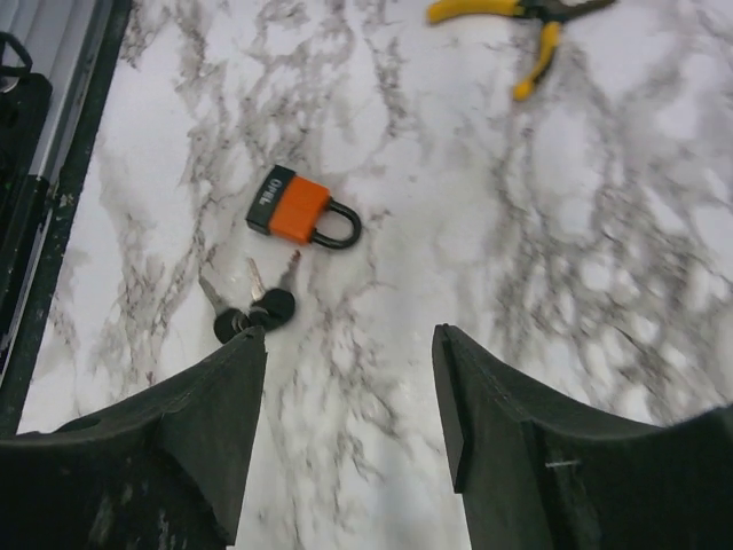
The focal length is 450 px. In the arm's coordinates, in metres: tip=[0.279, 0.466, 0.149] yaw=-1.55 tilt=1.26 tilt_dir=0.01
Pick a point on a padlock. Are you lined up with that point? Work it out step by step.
Padlock: at (289, 205)
Spot straight below the gripper: (356, 393)
Offset right in the picture ≈ -0.043 m
Offset up in the picture ≈ 0.116 m
Picture right, in the arm's axes = (cos(yaw), sin(yaw)) = (cos(-1.55), sin(-1.55)) = (0.021, -1.000)
Picture up, in the arm's axes = (-sin(yaw), cos(yaw)) = (1.000, 0.021)
Move = offset right · picture right + offset up · picture up = -0.043 · (0.021, -1.000) + 0.116 · (1.000, 0.021) = (0.115, 0.045) m
Goal = tip + move = (0.279, 0.466) + (0.115, 0.045) = (0.394, 0.511) m
Length of the move = √(0.115² + 0.045²) = 0.123 m
Lined up (within 0.02 m)? 0.123 ≥ 0.02, so no
